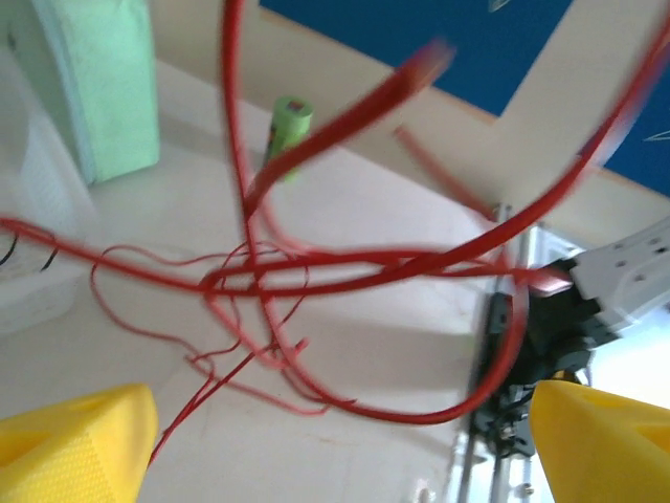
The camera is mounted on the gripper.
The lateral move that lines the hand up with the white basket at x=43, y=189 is thirty centimetres to the left.
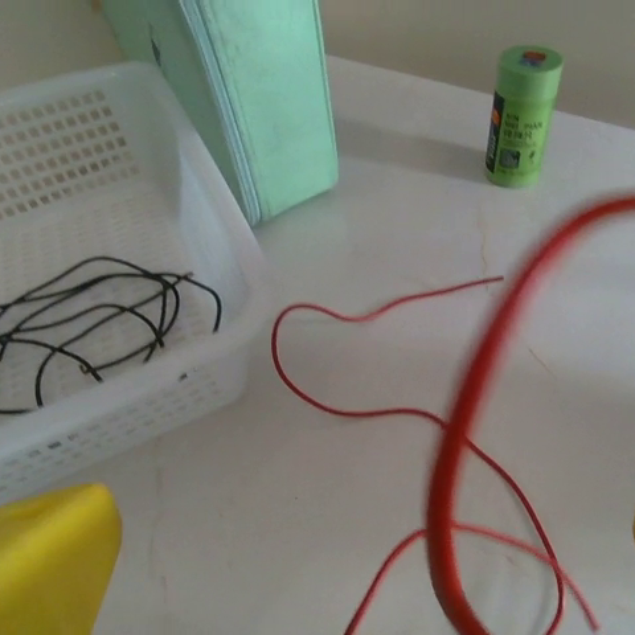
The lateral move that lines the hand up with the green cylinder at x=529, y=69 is twelve centimetres to the right.
